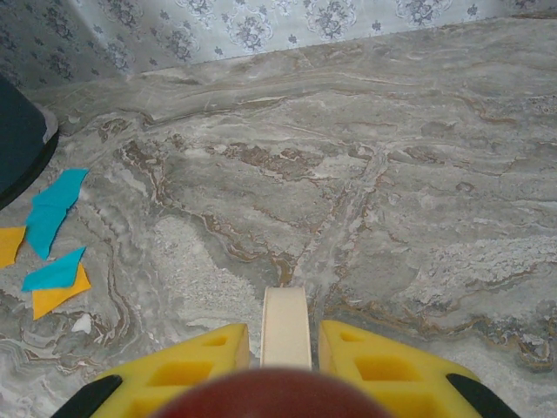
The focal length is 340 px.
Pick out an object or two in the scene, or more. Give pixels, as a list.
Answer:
- cream brush (285, 326)

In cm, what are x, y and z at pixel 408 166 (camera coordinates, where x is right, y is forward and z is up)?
(12.6, 33.1, 4.2)

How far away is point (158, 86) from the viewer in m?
0.53

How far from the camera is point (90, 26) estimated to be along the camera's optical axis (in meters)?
0.51

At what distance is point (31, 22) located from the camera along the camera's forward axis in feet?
1.70

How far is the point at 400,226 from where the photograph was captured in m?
0.30

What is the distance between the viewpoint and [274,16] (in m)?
0.46

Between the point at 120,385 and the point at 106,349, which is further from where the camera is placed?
the point at 106,349

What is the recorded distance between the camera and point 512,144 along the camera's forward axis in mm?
317

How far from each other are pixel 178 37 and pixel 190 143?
7.60 inches

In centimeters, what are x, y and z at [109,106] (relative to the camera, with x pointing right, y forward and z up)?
(-26.8, 53.1, 16.1)

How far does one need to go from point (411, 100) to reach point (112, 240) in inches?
14.42

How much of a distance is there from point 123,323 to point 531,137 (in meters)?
0.42

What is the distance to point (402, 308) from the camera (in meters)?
0.26

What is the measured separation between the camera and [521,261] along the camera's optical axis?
0.26m

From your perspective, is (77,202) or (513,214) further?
(77,202)

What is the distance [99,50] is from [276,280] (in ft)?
1.62

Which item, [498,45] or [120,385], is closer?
[120,385]
